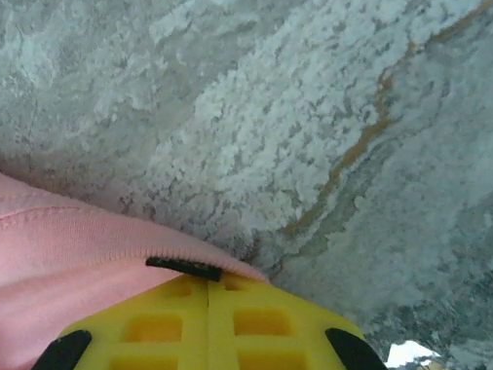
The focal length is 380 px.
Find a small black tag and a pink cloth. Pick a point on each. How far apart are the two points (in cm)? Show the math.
Small black tag: at (199, 270), depth ≈ 8.3 cm
Pink cloth: at (2, 261), depth ≈ 10.1 cm
Gap across the image ≈ 5.3 cm
Depth gap = 10.1 − 8.3 = 1.8 cm
Straight-line distance = √(gap across the image² + depth gap²) = √(5.3² + 1.8²) = 5.6 cm
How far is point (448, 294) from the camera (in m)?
0.075
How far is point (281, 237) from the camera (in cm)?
8.7
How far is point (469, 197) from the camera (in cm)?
7.0
